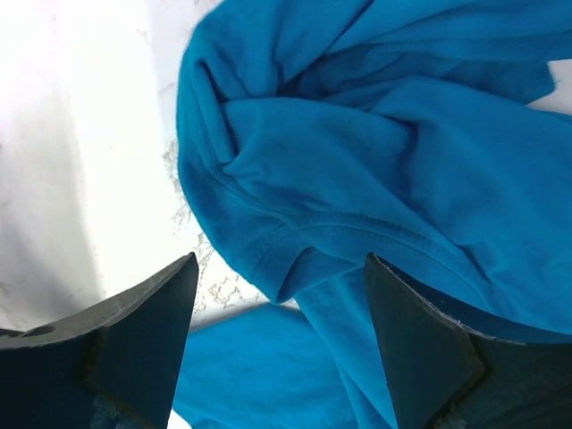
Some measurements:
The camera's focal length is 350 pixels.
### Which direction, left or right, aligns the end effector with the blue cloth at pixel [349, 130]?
Right!

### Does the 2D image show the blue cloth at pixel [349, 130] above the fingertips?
Yes

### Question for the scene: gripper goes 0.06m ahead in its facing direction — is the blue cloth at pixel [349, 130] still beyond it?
no

